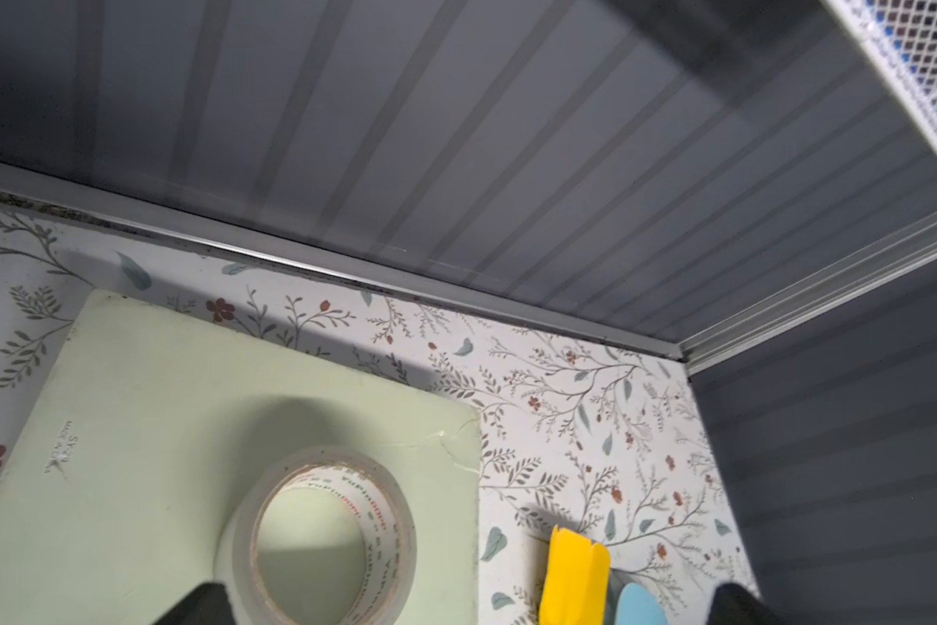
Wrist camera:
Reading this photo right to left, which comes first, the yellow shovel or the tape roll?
the yellow shovel
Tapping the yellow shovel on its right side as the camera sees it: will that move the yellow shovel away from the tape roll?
no
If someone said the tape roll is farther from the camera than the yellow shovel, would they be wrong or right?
wrong
